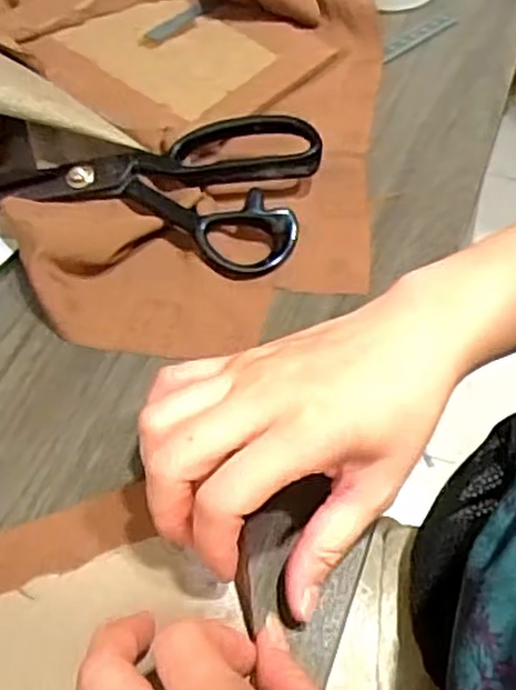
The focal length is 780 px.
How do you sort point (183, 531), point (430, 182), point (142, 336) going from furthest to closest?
point (430, 182), point (142, 336), point (183, 531)

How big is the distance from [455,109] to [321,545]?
1.021 feet

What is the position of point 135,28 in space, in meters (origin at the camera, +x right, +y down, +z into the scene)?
(-0.083, -0.216, 0.536)

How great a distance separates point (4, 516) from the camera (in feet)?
1.176

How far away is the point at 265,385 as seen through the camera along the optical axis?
0.297 meters

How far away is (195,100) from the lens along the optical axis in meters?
0.490

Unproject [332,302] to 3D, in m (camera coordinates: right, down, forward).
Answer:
(0.040, -0.022, 0.412)

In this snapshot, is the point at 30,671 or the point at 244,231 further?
the point at 244,231

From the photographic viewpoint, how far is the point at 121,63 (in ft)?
1.686

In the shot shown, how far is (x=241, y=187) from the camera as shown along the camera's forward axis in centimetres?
45.6

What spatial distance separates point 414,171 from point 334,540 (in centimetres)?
24.5

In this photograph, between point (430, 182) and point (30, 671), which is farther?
point (430, 182)

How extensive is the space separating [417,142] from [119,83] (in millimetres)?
193

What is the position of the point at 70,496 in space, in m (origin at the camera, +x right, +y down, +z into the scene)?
(-0.086, 0.069, 0.359)

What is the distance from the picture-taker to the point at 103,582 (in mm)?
327

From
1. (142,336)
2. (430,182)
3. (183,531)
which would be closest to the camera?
(183,531)

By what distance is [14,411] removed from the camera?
0.395 m

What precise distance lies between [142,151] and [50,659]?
278 mm

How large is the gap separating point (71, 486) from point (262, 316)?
129 millimetres

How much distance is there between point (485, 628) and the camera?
30.8 centimetres

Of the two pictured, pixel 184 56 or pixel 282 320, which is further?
pixel 184 56

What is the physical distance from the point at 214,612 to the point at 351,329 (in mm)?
128

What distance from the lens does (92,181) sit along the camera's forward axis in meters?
0.447
